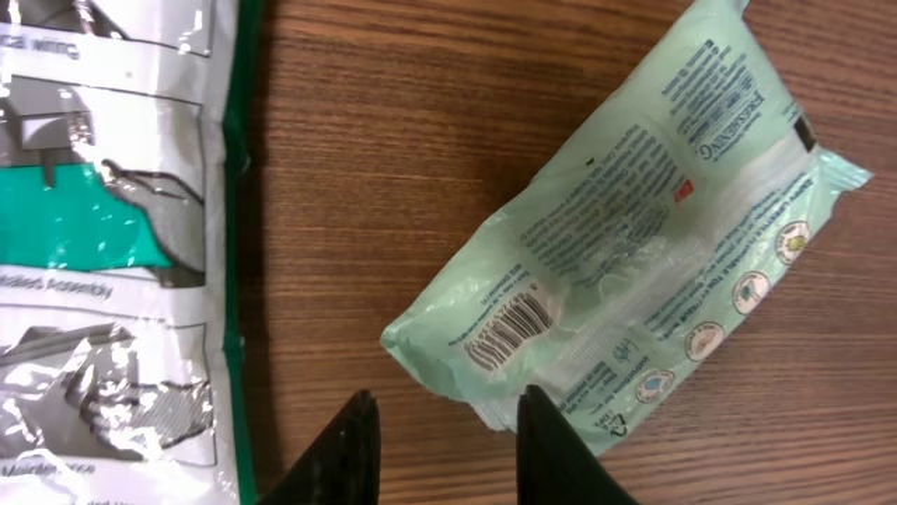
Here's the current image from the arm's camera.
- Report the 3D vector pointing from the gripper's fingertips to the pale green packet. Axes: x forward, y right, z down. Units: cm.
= (2.4, 4.4, -2.8)
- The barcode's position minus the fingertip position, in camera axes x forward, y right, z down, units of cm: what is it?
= (2.4, 2.0, -1.6)
